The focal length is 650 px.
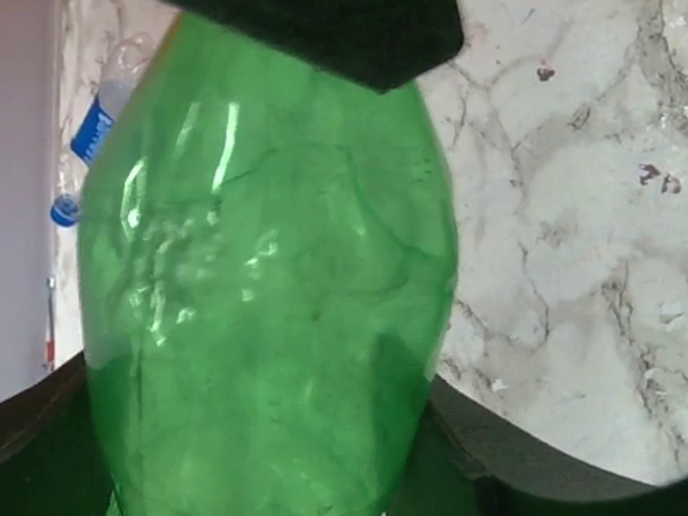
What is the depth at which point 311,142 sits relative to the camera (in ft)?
0.309

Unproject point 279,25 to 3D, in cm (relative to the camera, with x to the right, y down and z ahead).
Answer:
(-0.7, -2.4, 6.7)

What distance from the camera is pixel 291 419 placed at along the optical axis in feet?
0.339

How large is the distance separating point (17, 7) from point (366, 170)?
0.791 metres

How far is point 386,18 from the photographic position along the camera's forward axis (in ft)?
0.235

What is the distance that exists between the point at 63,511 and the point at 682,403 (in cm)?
29.3

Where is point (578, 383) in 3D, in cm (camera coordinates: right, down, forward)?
(11.9, 6.4, 33.8)

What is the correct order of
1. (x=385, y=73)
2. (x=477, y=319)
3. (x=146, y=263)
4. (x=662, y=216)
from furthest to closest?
1. (x=477, y=319)
2. (x=662, y=216)
3. (x=146, y=263)
4. (x=385, y=73)

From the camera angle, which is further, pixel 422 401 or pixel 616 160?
pixel 616 160

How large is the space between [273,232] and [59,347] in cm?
67.3

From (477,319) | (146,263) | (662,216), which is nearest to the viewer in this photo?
(146,263)

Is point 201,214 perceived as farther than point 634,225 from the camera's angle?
No

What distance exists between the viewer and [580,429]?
0.336 metres

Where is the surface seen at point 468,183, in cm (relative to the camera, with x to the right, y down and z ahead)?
(7.2, -4.4, 38.6)

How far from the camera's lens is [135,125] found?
9.8cm

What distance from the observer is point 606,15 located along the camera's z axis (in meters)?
0.344

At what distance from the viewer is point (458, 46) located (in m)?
0.079

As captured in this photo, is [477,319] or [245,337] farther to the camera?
[477,319]

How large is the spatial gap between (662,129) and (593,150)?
0.032 metres

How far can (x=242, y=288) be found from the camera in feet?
0.314

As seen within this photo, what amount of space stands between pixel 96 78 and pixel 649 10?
1.801 ft

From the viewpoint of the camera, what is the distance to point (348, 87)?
96mm
